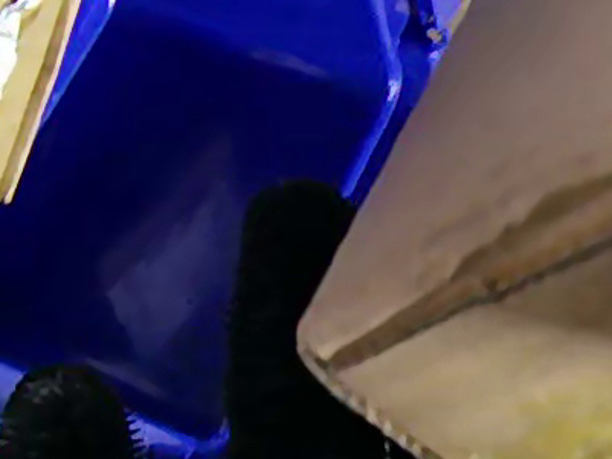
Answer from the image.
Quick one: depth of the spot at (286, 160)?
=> approx. 33.0 cm
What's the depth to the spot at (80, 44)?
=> approx. 36.4 cm
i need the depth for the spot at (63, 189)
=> approx. 34.2 cm
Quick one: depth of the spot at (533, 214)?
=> approx. 7.0 cm
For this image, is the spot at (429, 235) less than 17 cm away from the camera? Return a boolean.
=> true
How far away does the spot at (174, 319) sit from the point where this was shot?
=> approx. 31.2 cm
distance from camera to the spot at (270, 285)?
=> approx. 11.6 cm
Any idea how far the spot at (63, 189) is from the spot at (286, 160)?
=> approx. 8.2 cm
